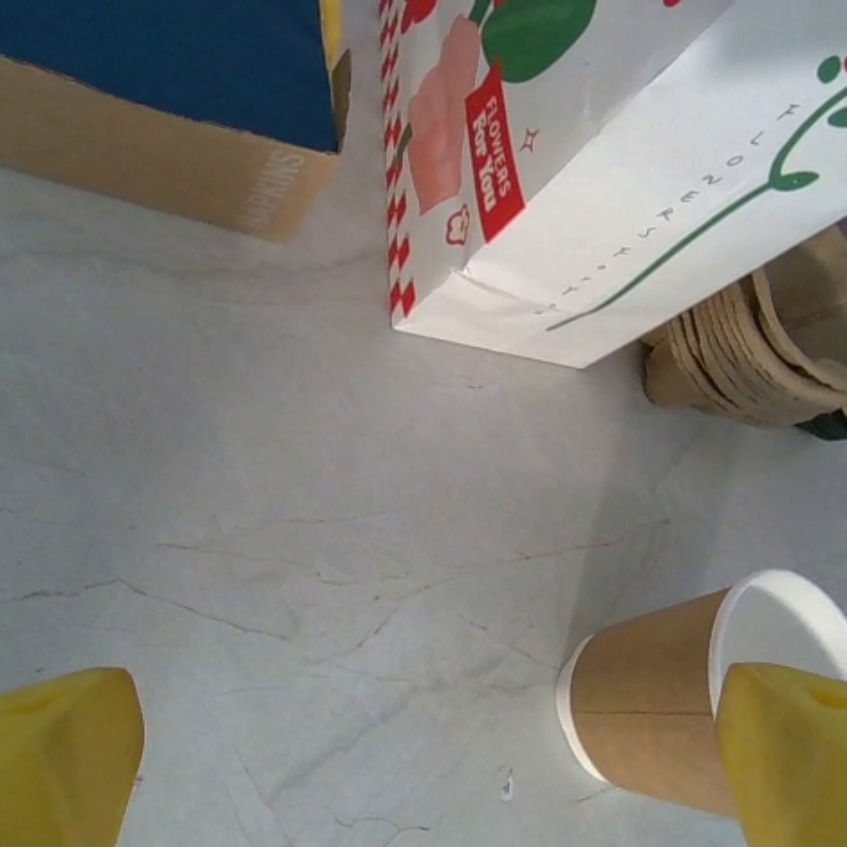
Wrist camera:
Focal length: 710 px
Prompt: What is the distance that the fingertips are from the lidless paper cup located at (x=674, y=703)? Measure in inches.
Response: 6.7

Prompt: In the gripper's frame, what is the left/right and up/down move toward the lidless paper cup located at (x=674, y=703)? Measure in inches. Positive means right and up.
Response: (3.3, -4.3)

